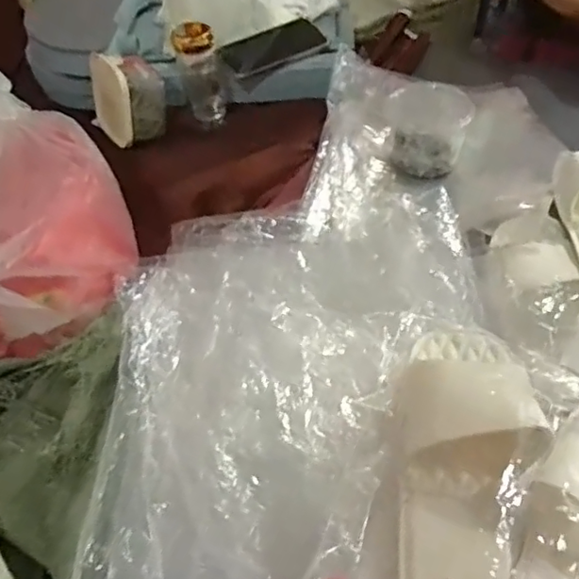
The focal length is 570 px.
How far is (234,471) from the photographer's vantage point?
45.4 centimetres

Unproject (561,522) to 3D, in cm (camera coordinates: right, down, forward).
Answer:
(20.0, 17.1, 37.9)

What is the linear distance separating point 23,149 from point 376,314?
0.379 m

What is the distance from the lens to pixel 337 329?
0.548 meters

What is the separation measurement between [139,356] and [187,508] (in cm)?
13.5

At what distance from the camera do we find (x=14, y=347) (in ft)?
1.939

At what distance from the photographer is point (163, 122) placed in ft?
2.922

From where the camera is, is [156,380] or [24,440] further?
[24,440]

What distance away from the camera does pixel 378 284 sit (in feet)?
1.882

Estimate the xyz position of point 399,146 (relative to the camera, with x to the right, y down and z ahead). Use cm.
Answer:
(15.0, -18.2, 76.7)

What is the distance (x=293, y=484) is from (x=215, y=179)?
0.493 m

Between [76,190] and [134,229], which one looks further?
[134,229]

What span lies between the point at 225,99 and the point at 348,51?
0.645 feet

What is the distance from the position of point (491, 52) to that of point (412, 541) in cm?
94.0

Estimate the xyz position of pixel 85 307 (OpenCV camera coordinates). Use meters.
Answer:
(-0.198, 0.024, 0.600)

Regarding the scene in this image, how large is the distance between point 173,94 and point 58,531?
626 mm

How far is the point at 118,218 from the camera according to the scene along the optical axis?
63.2 centimetres

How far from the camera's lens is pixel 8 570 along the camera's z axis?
477mm

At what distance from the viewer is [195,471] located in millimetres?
462

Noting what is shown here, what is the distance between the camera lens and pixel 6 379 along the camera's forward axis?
23.27 inches

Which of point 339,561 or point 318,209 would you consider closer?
point 339,561

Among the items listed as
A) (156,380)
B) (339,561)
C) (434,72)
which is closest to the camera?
(339,561)

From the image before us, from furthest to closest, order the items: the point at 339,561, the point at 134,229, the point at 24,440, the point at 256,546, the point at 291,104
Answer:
the point at 291,104, the point at 134,229, the point at 24,440, the point at 256,546, the point at 339,561
